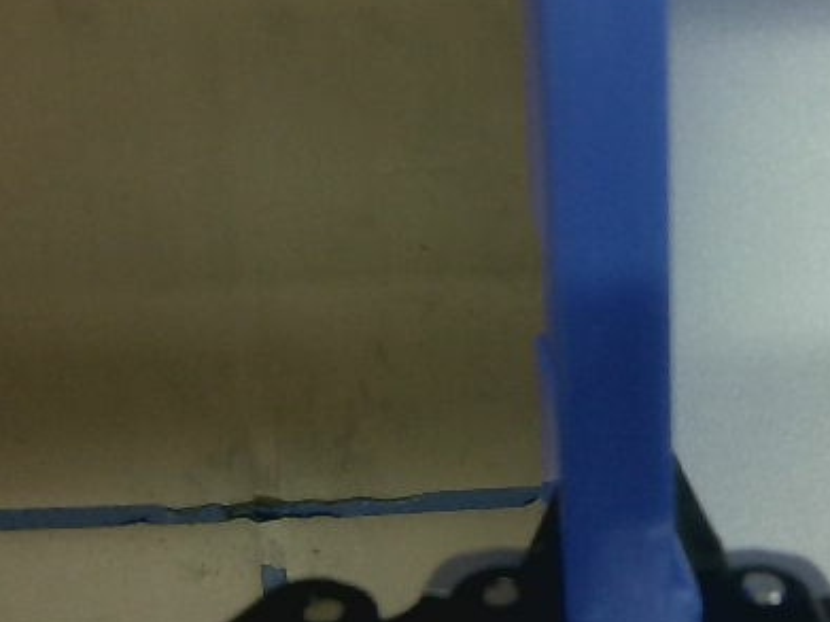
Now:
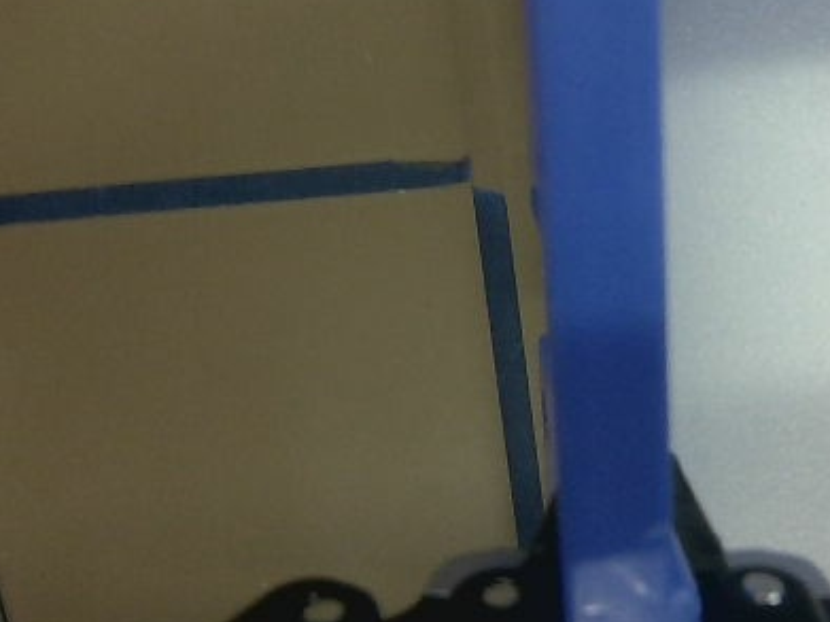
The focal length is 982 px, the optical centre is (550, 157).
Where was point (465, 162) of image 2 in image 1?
out of view
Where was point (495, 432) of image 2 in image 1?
out of view
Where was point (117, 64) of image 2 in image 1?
out of view
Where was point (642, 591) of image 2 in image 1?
moved
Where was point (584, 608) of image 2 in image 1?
moved
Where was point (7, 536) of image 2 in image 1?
out of view
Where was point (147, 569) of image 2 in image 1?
out of view
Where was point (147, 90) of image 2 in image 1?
out of view
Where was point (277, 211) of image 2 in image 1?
out of view
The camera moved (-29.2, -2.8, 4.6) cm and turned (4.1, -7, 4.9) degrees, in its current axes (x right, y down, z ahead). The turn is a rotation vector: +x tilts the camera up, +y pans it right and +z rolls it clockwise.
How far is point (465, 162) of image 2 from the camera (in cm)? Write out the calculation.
Same point in image 1: out of view, so can't triangulate
Estimated depth ≈ 30.6 cm
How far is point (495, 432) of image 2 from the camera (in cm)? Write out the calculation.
Same point in image 1: out of view, so can't triangulate
Estimated depth ≈ 32.5 cm
